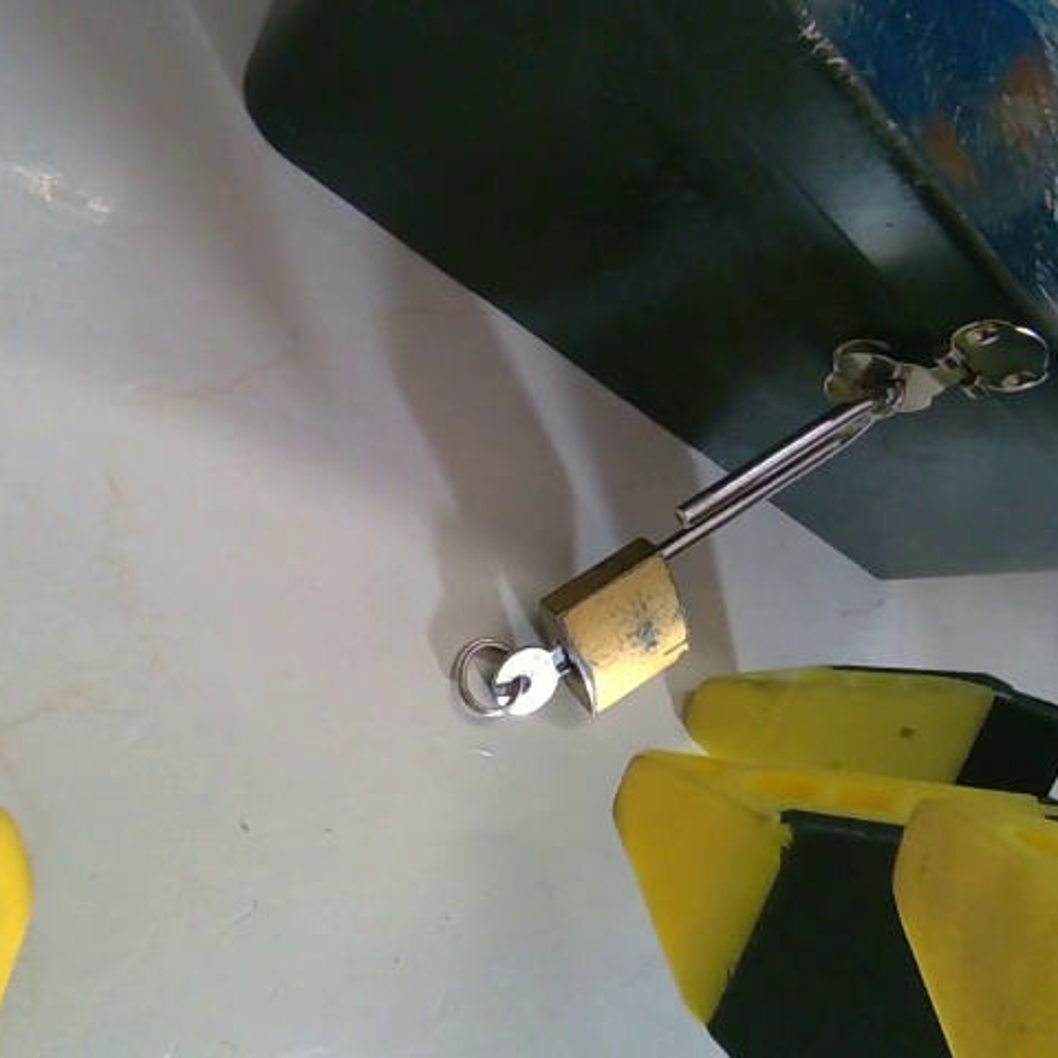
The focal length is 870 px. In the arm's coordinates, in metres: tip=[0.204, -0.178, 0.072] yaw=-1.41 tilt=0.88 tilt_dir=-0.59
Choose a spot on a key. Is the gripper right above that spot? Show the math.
Key: at (516, 684)
Where the gripper would land: (220, 787)
Error right in the picture ≈ 0.063 m
Error up in the picture ≈ 0.015 m
Picture right, in the arm's axes = (cos(yaw), sin(yaw)) = (cos(-1.41), sin(-1.41)) = (0.160, -0.987)
Picture up, in the arm's axes = (-sin(yaw), cos(yaw)) = (0.987, 0.160)
Move = error right · picture right + error up · picture up = 0.063 · (0.160, -0.987) + 0.015 · (0.987, 0.160) = (0.025, -0.060) m
Goal = tip + move = (0.204, -0.178) + (0.025, -0.060) = (0.229, -0.238) m
Length of the move = √(0.025² + (-0.060)²) = 0.065 m
Lined up (within 0.02 m)? 0.065 ≥ 0.02, so no
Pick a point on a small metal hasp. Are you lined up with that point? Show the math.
Small metal hasp: at (887, 380)
Where the gripper would land: (220, 787)
Error right in the picture ≈ 0.104 m
Error up in the picture ≈ 0.072 m
Picture right, in the arm's axes = (cos(yaw), sin(yaw)) = (cos(-1.41), sin(-1.41)) = (0.160, -0.987)
Picture up, in the arm's axes = (-sin(yaw), cos(yaw)) = (0.987, 0.160)
Move = error right · picture right + error up · picture up = 0.104 · (0.160, -0.987) + 0.072 · (0.987, 0.160) = (0.088, -0.091) m
Goal = tip + move = (0.204, -0.178) + (0.088, -0.091) = (0.292, -0.269) m
Length of the move = √(0.088² + (-0.091)²) = 0.127 m
Lined up (within 0.02 m)? 0.127 ≥ 0.02, so no
